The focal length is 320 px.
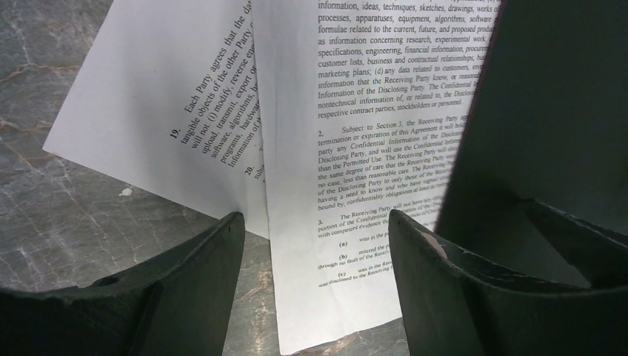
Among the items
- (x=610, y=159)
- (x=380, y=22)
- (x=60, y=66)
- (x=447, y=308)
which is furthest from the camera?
(x=610, y=159)

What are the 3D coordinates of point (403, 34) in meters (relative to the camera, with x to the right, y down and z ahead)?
(0.037, -0.063, 0.140)

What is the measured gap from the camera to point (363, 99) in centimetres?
14.5

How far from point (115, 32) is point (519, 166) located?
0.22 metres

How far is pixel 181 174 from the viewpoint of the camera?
5.21 inches

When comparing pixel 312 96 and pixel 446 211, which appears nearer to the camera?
pixel 312 96

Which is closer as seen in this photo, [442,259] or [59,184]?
[442,259]

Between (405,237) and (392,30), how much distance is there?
0.288 ft

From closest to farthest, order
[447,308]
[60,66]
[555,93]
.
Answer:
[447,308], [60,66], [555,93]

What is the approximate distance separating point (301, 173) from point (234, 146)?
0.110 ft

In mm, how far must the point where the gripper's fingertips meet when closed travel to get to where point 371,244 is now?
50

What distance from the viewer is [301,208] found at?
0.16 m

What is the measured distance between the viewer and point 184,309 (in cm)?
8.2

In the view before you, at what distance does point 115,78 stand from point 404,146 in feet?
0.42

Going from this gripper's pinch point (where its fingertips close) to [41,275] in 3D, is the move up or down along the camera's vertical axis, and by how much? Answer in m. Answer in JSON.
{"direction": "down", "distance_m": 0.021}

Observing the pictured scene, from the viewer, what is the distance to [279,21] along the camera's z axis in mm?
122

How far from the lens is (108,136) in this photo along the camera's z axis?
0.387 ft

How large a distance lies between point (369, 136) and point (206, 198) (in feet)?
0.26

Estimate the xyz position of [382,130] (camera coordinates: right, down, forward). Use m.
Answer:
(0.031, -0.023, 0.156)

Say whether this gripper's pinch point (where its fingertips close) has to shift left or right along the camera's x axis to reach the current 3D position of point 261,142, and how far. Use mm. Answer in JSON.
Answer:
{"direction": "left", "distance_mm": 23}

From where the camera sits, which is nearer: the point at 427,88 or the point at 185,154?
the point at 185,154

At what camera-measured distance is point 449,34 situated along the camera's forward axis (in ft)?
0.48

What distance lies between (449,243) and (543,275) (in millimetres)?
224

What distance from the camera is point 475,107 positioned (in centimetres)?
16.9

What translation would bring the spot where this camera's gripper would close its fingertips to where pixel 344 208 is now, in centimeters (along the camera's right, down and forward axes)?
(1.5, -0.4, 1.7)

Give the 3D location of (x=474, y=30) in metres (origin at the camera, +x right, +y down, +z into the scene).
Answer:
(0.073, -0.071, 0.150)

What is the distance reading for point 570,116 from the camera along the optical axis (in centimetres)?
19.7
